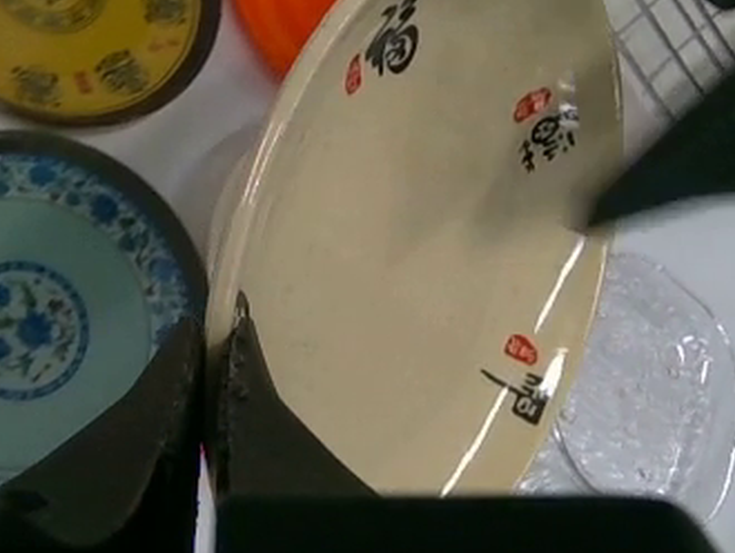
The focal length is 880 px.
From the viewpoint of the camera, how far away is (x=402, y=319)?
21.2 cm

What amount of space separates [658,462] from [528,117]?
348mm

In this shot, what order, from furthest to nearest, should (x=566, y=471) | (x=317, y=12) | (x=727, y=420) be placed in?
1. (x=727, y=420)
2. (x=566, y=471)
3. (x=317, y=12)

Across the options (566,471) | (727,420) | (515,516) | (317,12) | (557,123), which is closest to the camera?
(515,516)

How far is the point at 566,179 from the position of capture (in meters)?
0.24

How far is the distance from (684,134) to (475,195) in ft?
0.18

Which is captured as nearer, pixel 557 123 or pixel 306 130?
pixel 306 130

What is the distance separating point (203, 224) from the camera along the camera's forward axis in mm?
384

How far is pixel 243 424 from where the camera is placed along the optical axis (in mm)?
97

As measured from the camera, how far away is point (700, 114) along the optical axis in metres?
0.18

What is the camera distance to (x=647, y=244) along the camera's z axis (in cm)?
55.2

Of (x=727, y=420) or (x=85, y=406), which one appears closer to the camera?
(x=85, y=406)

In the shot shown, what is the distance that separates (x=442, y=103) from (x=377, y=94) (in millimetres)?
24

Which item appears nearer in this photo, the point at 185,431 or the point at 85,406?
the point at 185,431

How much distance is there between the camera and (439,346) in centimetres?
22.8

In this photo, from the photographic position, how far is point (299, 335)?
18.1 cm

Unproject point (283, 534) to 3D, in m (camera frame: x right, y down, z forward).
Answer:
(-0.003, 0.010, 0.033)

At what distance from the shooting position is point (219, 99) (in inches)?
15.81

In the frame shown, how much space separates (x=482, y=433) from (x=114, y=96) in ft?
0.73

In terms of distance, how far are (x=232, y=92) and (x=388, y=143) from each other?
234mm

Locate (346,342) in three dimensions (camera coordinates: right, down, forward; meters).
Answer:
(-0.005, 0.014, 0.195)

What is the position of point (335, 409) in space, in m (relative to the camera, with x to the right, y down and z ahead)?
(-0.008, 0.029, 0.196)
